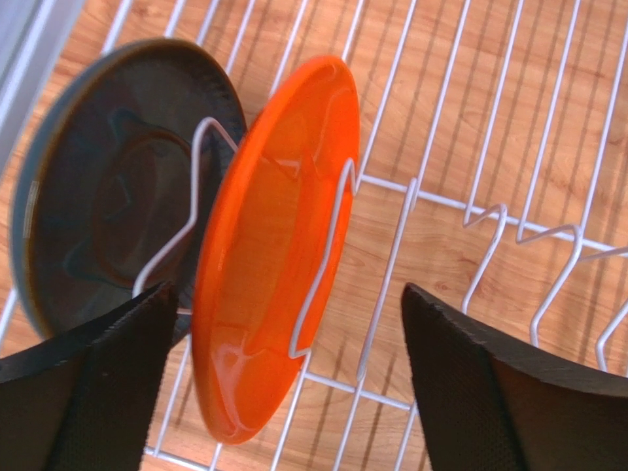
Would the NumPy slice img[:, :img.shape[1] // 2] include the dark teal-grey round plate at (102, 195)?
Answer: Yes.
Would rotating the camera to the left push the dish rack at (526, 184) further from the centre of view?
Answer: Yes.
